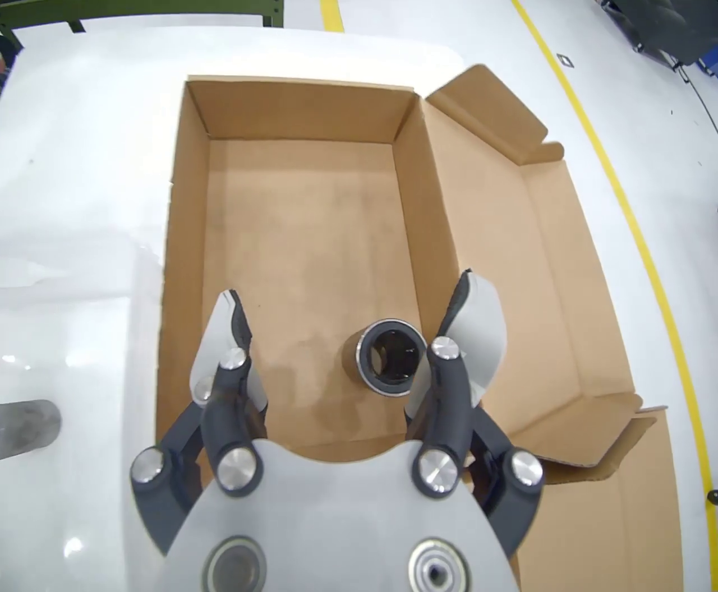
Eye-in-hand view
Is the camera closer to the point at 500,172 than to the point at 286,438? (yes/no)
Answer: no
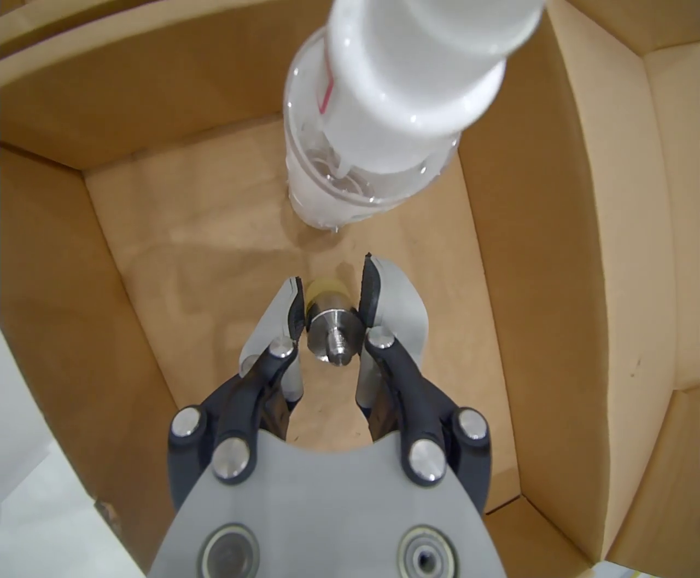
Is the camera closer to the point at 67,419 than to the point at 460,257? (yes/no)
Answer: yes
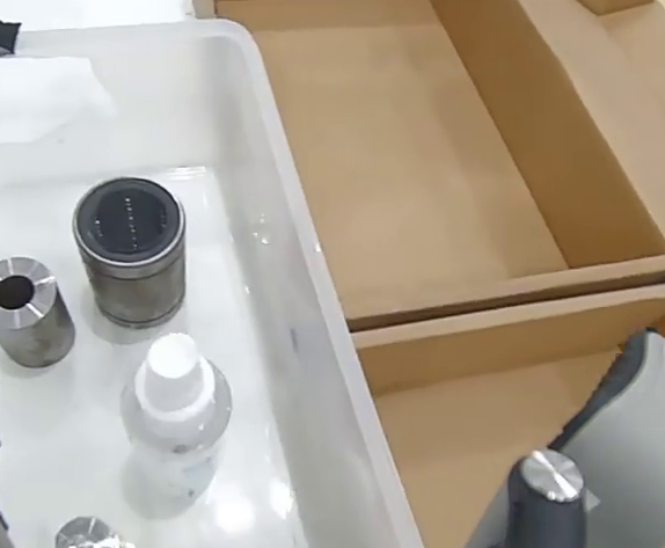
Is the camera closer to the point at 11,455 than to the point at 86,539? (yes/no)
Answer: no
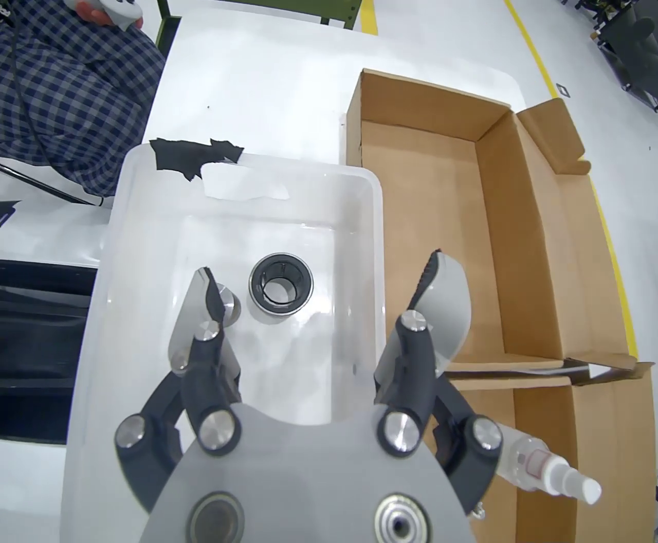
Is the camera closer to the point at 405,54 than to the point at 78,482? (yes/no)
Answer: no
